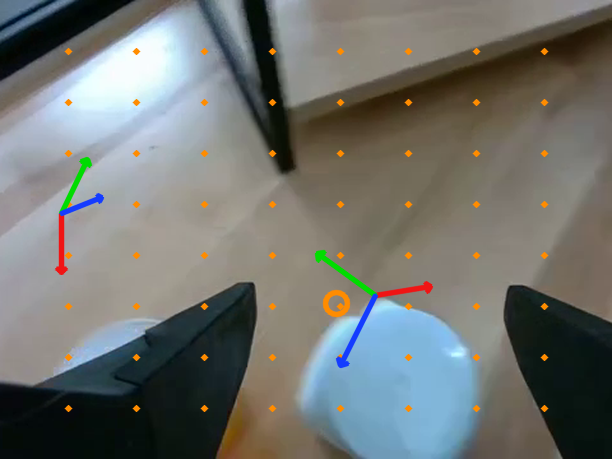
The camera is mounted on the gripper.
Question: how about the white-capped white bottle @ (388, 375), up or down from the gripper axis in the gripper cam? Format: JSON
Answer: {"value": "down"}

